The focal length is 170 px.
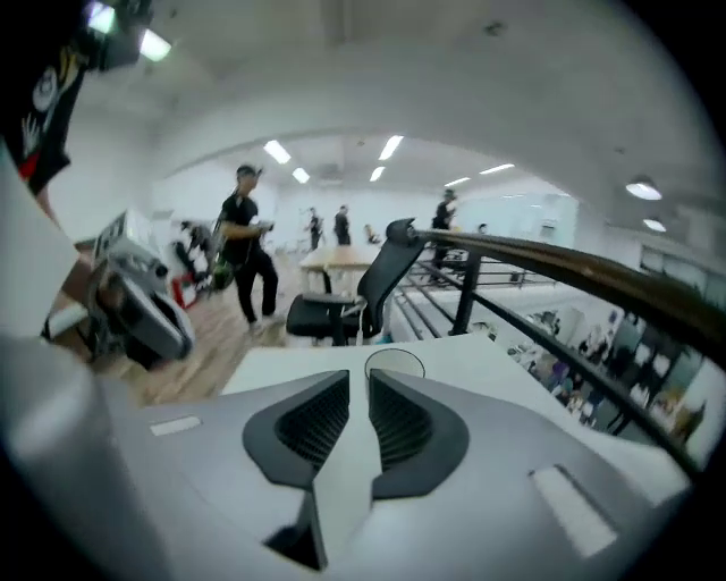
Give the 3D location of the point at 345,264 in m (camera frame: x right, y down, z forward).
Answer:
(-0.136, -0.181, 1.319)

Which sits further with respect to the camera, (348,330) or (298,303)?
(298,303)

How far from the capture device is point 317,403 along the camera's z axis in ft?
0.241

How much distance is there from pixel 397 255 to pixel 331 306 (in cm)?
51.8

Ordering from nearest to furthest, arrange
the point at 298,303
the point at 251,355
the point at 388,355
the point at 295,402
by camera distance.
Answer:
the point at 295,402
the point at 388,355
the point at 251,355
the point at 298,303

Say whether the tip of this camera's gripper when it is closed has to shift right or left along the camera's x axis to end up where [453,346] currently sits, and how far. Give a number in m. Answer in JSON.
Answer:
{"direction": "right", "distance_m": 0.219}

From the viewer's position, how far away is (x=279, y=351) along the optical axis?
36.3 centimetres

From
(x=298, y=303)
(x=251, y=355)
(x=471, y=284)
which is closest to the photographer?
(x=251, y=355)

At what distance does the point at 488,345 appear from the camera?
0.350m

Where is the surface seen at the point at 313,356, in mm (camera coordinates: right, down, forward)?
(-108, 151, 353)

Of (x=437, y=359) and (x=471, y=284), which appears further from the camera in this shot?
(x=471, y=284)

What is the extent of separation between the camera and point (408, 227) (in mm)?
916

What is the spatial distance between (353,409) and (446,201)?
310.7 centimetres

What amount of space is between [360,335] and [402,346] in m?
0.523

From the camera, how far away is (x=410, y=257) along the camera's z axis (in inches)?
35.29

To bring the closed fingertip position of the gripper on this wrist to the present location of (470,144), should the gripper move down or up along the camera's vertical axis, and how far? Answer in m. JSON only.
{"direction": "up", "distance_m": 1.983}

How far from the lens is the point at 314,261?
1.417 m

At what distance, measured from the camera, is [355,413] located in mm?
232

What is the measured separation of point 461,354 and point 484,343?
8.8 cm

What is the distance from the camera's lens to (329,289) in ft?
4.399

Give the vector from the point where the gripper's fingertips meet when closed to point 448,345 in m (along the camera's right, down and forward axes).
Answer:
(0.209, 0.082, 0.262)

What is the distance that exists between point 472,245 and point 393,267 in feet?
1.572

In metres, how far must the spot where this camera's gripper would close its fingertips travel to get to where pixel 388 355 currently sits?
0.137

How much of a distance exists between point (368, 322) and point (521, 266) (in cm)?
79.8

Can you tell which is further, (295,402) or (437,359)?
(437,359)

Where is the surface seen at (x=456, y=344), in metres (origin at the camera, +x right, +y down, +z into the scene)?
(0.224, 0.135, 0.369)

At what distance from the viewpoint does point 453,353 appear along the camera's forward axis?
1.125 feet
